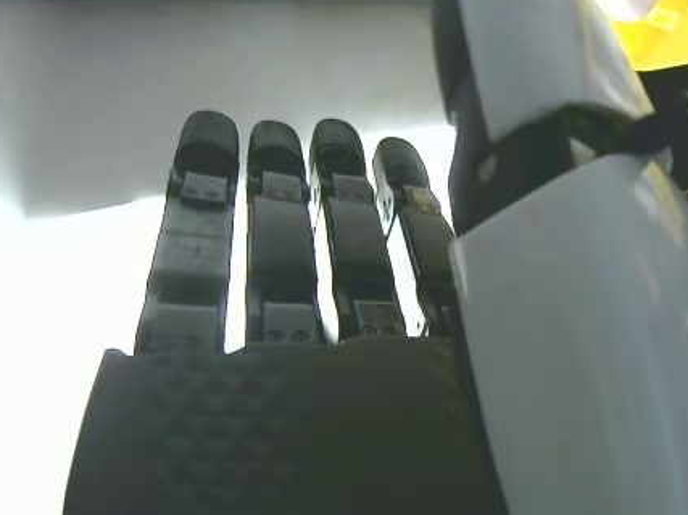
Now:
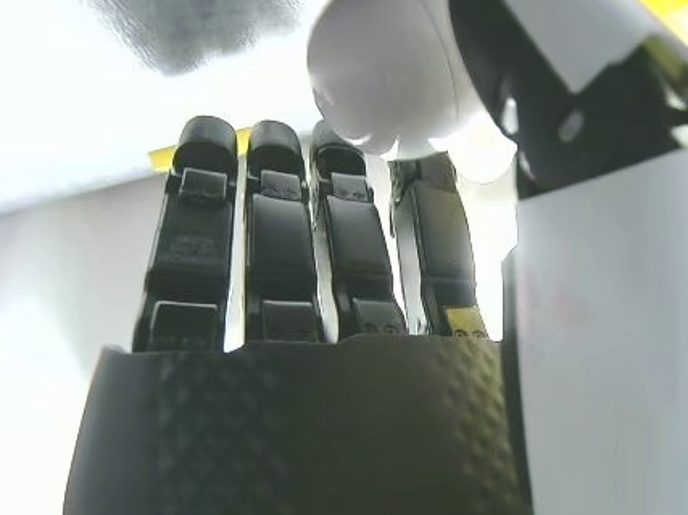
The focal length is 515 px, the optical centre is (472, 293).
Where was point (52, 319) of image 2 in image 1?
[0, 129]
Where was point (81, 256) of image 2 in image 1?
[42, 67]
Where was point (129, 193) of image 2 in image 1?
[106, 11]
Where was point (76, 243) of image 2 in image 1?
[39, 52]
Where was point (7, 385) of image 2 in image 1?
out of view
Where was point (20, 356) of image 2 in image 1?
out of view
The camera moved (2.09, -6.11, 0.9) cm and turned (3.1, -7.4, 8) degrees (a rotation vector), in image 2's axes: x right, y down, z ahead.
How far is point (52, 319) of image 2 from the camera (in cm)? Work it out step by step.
Same point in image 1: (0, 129)
Lens distortion: too large to triangulate
Estimated depth: about 32.2 cm
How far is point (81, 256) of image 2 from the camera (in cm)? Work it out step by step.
Same point in image 1: (42, 67)
Lens distortion: too large to triangulate
Estimated depth: about 32.6 cm
